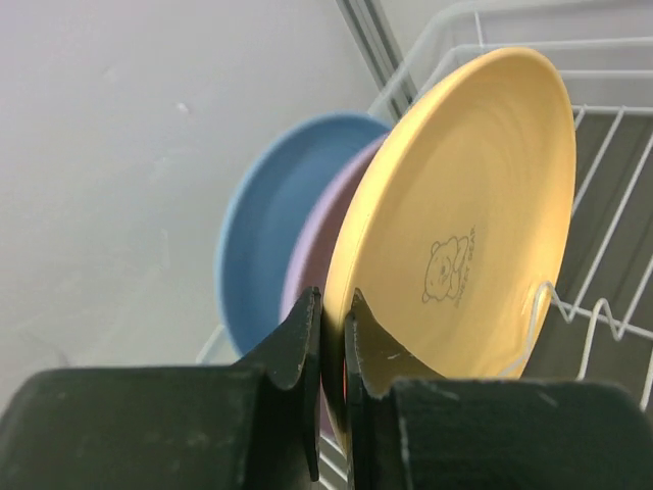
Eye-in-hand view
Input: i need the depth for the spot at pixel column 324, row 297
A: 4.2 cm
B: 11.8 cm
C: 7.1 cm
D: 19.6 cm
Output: B
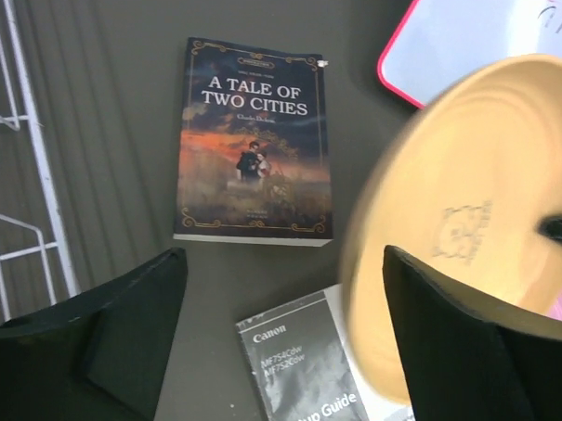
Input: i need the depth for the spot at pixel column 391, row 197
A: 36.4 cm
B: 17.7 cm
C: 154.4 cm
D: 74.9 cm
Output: B
